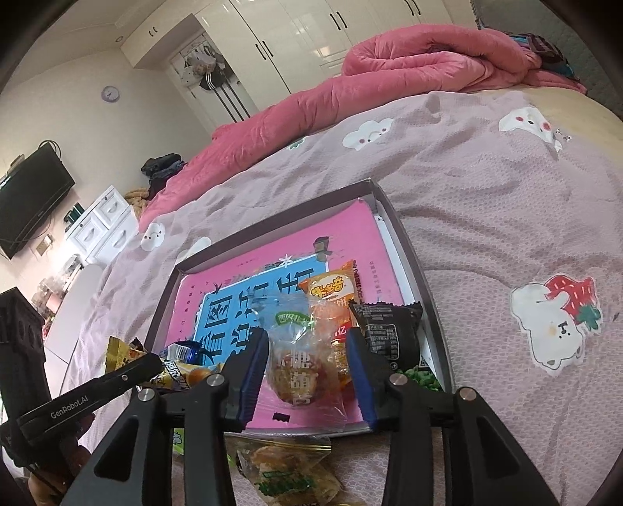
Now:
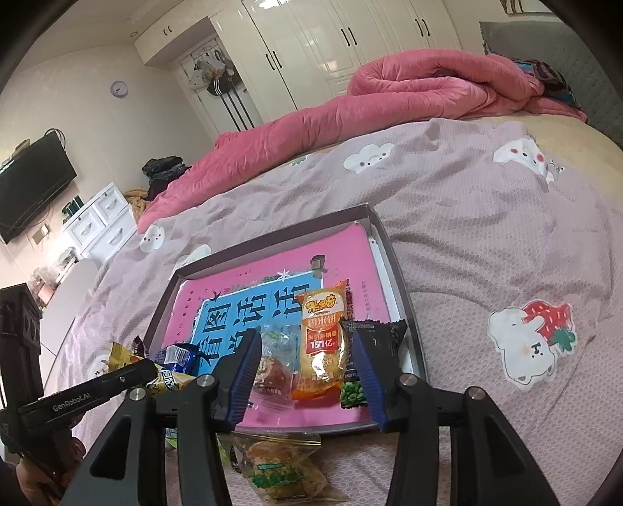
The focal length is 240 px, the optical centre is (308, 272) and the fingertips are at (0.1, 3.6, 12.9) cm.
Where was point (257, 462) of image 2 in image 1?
[263, 469]
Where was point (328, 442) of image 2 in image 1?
[341, 444]
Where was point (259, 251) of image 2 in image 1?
[259, 237]
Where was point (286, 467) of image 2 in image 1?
[294, 475]
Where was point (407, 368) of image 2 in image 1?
[426, 355]
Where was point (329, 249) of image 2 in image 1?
[333, 230]
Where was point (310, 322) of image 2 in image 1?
[317, 310]
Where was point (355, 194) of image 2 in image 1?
[357, 171]
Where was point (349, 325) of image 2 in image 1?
[363, 308]
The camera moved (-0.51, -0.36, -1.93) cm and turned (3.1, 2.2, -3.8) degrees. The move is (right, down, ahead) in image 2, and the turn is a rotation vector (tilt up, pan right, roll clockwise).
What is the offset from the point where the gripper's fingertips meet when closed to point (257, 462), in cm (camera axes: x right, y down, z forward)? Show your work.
Match in image 1: (263, 469)
Lens distortion: too large to triangulate
Depth by eye ≈ 11.3 cm
Right of the camera ≈ -3.2 cm
Down from the camera ≈ 12.0 cm
Offset = (right, down, depth) − fingertips = (-3.2, 12.0, 11.3) − (0.1, 3.6, 12.9) = (-3.3, 8.4, -1.6) cm
Between the fingers? no
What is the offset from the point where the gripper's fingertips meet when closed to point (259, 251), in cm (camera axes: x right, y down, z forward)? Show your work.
Match in image 1: (259, 237)
Lens distortion: small
Corrected for the turn = (259, 237) rotated by (-3.1, -2.2, 3.8) degrees = (252, 246)
Disparity in x = 252 − 259 = -7 px, too small to triangulate
Depth by eye ≈ 31.0 cm
Right of the camera ≈ -6.5 cm
Down from the camera ≈ -2.7 cm
Offset = (right, down, depth) − fingertips = (-6.5, -2.7, 31.0) − (0.1, 3.6, 12.9) = (-6.6, -6.3, 18.1) cm
Between the fingers? no
